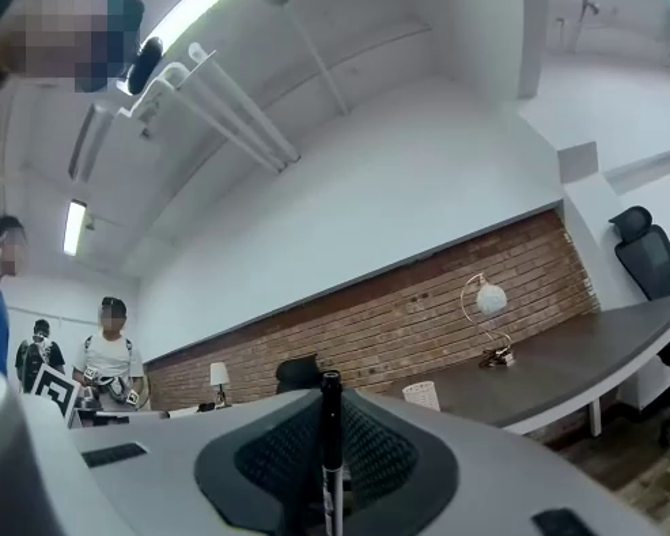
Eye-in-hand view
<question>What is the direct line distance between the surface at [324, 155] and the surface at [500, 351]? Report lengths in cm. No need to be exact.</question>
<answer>196</answer>
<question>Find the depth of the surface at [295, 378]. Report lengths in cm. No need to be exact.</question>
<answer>118</answer>
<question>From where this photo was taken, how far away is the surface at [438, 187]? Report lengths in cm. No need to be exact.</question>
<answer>124</answer>
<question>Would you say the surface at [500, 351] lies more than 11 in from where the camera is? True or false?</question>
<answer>true</answer>
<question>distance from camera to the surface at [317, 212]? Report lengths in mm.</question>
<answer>1610</answer>
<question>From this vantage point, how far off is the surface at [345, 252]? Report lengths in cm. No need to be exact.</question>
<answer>139</answer>
